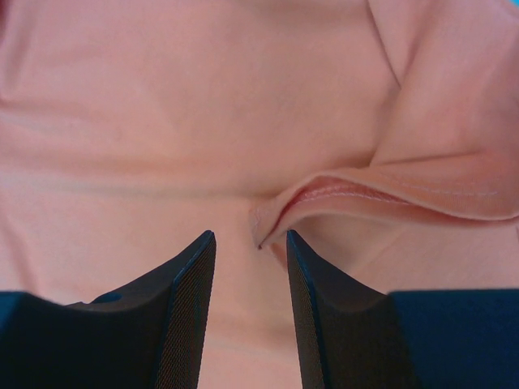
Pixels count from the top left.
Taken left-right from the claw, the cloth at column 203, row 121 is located 2.6cm to the left.
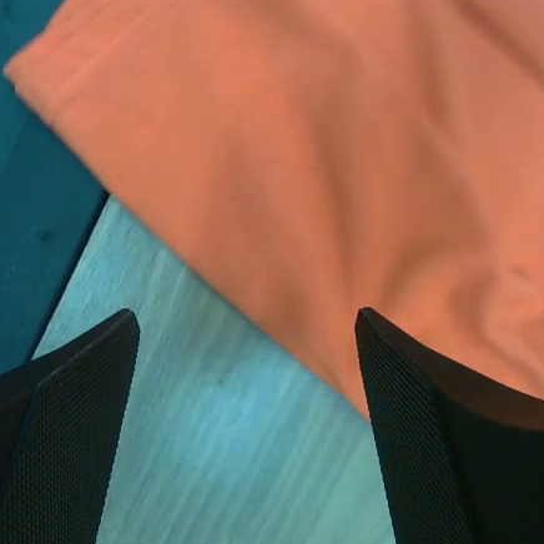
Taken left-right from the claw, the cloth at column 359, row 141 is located 4.5cm to the right.
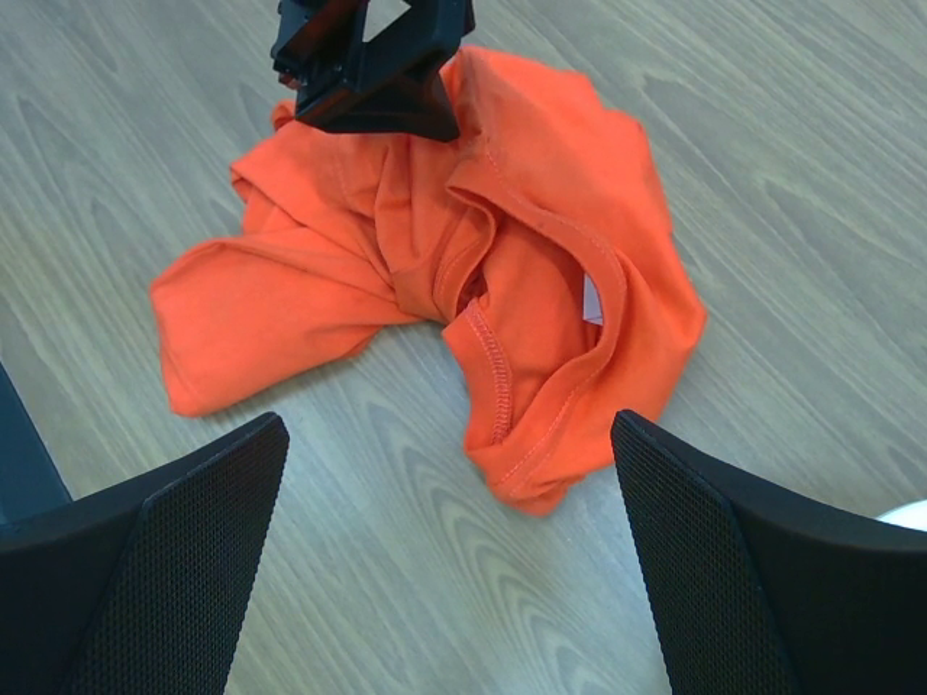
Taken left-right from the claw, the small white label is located 7.0cm to the right.
